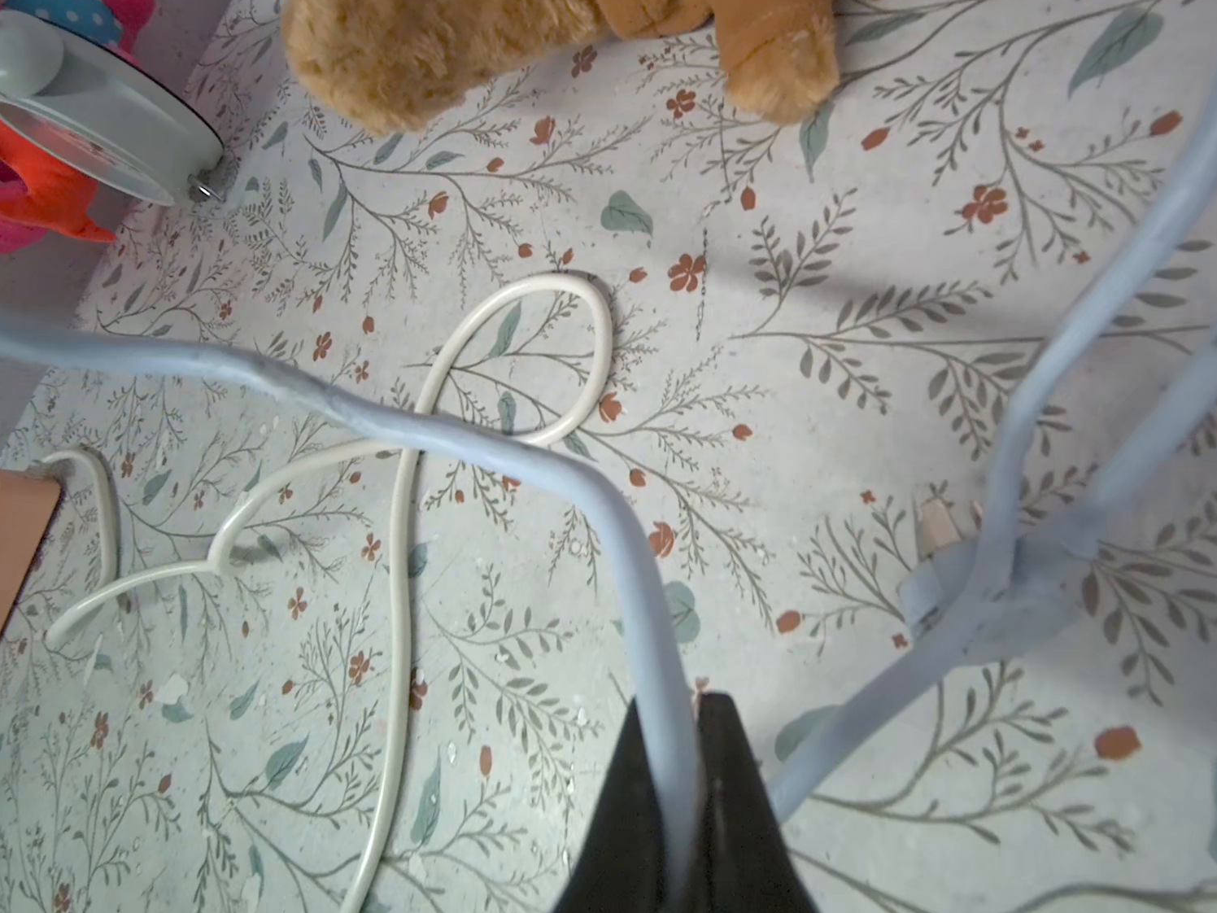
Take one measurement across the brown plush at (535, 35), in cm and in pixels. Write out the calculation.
Real span ≈ 19.9 cm
Edges: (284, 35), (834, 35)
Span in pixels = 834 - 284 = 550 px
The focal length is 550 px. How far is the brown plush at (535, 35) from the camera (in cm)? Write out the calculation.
Depth = focal length × real span / span in pixels = 550 × 19.9 / 550 = 19.9 cm
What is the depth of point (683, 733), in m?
0.076
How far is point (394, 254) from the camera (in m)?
0.318
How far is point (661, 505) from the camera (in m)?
0.206
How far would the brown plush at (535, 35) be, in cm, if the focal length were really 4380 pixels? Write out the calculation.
Depth = focal length × real span / span in pixels = 4380 × 19.9 / 550 = 158.5 cm
